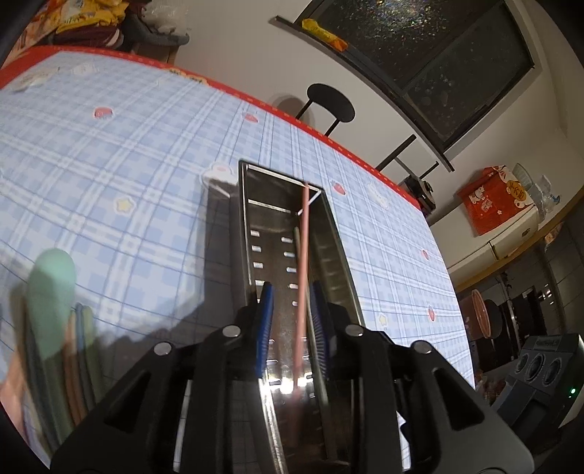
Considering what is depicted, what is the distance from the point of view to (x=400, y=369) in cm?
6.1

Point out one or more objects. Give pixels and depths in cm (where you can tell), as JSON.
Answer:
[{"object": "blurred pink chopstick", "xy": [305, 255]}, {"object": "shiny slotted metal tray", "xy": [338, 252], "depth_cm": 19.6}]

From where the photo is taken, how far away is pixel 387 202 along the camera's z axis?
0.455 metres

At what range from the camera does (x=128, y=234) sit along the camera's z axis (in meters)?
0.134

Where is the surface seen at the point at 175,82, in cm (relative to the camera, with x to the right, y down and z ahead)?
(-19.3, -25.0, 27.0)

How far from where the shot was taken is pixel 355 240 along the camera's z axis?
29.6 cm

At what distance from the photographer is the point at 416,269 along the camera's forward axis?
368 mm

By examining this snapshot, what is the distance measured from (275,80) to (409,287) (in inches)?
42.66

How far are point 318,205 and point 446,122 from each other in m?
1.700

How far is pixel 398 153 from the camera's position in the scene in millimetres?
1302

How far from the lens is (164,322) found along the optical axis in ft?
0.394

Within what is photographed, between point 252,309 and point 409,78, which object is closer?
point 252,309

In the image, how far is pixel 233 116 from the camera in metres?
0.301

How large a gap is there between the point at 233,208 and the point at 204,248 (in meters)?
0.046

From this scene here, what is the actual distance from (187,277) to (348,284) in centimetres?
12.6

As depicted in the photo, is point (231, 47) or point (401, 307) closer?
point (401, 307)

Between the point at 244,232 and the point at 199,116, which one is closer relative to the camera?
the point at 244,232

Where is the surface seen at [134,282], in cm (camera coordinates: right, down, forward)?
(-10.5, 3.2, 12.1)
